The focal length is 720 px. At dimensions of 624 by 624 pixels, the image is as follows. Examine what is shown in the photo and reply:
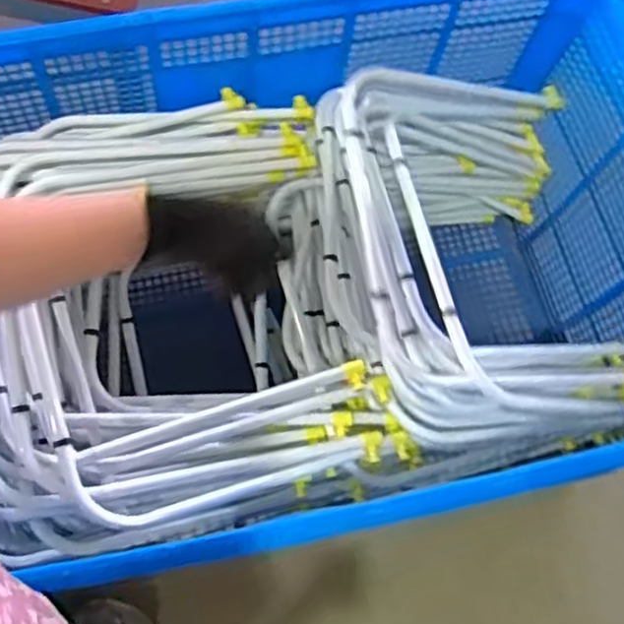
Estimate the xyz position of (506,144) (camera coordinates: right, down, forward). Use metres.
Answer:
(0.335, -0.297, 1.264)

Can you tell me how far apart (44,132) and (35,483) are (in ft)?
1.673

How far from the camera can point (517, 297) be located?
5.048 ft

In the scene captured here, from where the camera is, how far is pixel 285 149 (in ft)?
3.533

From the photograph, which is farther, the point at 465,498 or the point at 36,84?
the point at 36,84

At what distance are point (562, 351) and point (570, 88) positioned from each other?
44.0cm

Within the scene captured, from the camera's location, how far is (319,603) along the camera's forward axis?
1.378 m

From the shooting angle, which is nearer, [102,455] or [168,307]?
[102,455]

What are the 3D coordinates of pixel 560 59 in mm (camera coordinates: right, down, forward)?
(394, -407, 1151)

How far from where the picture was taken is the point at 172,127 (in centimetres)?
106.3

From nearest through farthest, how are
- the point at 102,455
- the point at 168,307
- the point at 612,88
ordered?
the point at 102,455, the point at 612,88, the point at 168,307

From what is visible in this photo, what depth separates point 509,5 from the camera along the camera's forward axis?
42.22 inches

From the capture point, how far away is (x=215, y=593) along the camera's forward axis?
142.9 cm

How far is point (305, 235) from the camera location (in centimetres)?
116.5

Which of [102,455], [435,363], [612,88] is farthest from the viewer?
[612,88]

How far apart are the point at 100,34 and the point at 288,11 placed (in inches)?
10.37

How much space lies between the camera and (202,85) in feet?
3.494

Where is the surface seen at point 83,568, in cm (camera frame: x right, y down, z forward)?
(-22.4, 24.6, 70.8)

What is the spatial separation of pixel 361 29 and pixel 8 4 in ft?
1.708

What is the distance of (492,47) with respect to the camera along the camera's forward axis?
1.153 metres

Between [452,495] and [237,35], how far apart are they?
0.671m

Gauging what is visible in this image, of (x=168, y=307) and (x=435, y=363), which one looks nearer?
(x=435, y=363)

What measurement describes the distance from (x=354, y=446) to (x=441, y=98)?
1.783ft
